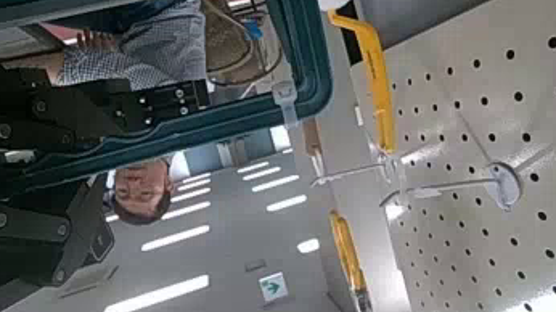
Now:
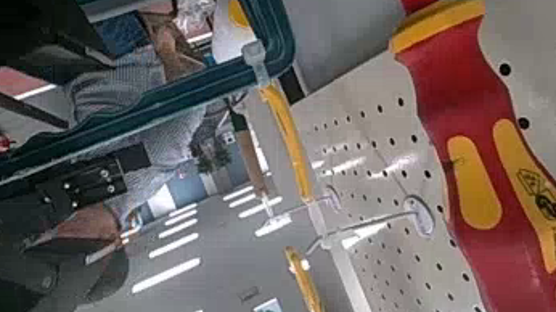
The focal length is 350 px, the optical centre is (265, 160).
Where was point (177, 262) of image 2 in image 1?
[187, 227]
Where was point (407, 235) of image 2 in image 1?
[477, 207]
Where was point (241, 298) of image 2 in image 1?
[247, 268]
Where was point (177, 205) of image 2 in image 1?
[191, 172]
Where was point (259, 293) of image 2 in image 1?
[265, 266]
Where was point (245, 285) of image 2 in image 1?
[251, 256]
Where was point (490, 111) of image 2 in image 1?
moved
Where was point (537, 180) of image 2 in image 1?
moved
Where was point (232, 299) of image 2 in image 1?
[238, 269]
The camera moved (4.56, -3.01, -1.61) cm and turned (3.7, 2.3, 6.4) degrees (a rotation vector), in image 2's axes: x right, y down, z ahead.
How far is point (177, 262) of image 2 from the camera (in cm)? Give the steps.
In image 1: (187, 227)
Lens distortion: small
With the camera's turn undone = (187, 227) rotated by (-3.7, -2.3, -6.4) degrees = (180, 261)
Disparity in x = 180 - 177 = 3 px, too small to triangulate
Depth by eye ≈ 401.3 cm
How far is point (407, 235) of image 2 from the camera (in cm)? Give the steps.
In image 1: (477, 207)
Lens distortion: small
With the camera's turn undone = (477, 207) rotated by (-3.7, -2.3, -6.4) degrees = (465, 206)
Disparity in x = 465 - 407 = 58 px
Pixels from centre = 465 - 265 = 200 px
Depth = (focal length · move right - pixels from centre · move ahead) / disparity = (350 · 4.56 - 200 · (-1.61)) / 58 = (1596 - (-322)) / 58 = 1918 / 58 = 33.1 cm
